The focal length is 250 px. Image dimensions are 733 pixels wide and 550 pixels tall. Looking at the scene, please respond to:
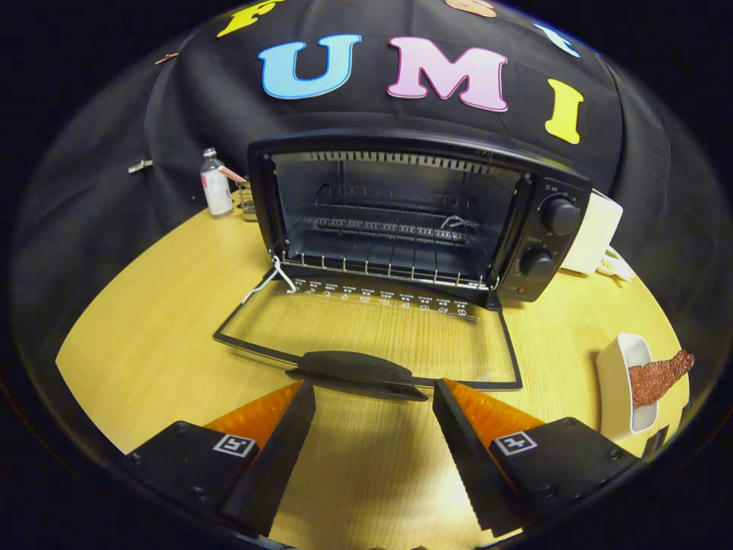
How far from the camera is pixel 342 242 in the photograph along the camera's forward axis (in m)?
0.318

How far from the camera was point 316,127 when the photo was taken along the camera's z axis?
587mm

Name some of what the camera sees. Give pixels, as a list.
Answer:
- light wooden table (144, 321)
- white oblong dish (614, 382)

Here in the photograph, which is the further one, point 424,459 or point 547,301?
point 547,301

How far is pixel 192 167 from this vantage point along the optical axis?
0.596 m

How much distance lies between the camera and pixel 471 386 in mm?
193

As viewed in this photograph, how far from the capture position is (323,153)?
18.5 centimetres

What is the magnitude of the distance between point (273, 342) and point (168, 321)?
0.587 feet

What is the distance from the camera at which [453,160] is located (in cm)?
16.9

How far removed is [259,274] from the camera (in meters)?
0.332

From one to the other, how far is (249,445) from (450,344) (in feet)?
0.709

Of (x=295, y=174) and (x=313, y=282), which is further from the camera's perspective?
(x=313, y=282)

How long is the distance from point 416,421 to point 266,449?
147mm

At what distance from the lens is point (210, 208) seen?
0.465m

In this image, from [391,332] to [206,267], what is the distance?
0.317 m

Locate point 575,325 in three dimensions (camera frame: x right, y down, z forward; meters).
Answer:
(0.280, 0.074, 0.241)

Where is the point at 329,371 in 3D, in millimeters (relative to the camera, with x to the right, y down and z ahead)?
(-32, 95, 198)
